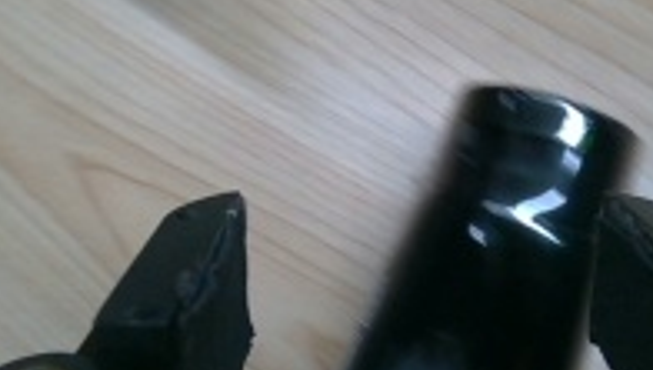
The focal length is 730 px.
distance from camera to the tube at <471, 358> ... 13 centimeters.
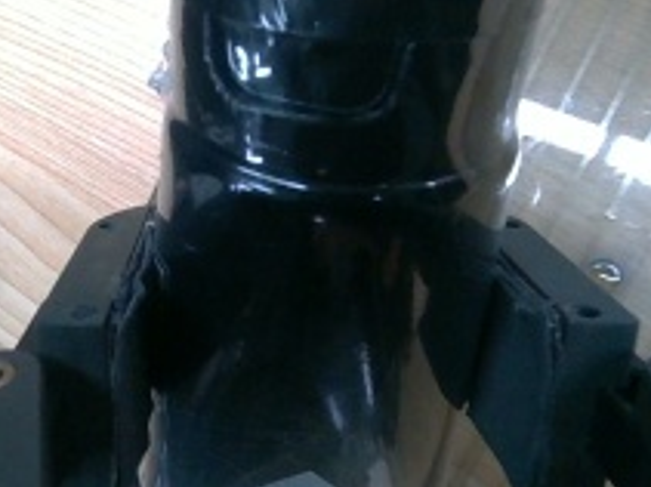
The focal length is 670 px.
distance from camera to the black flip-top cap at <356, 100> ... 6 centimeters.
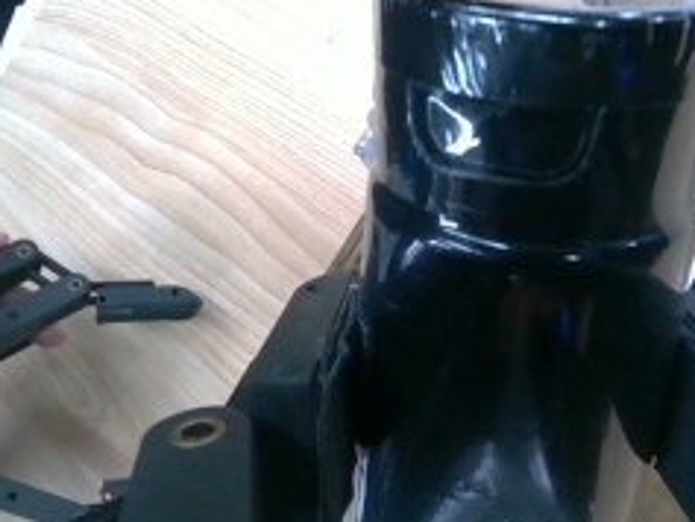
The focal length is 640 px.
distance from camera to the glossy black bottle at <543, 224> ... 7 centimeters.
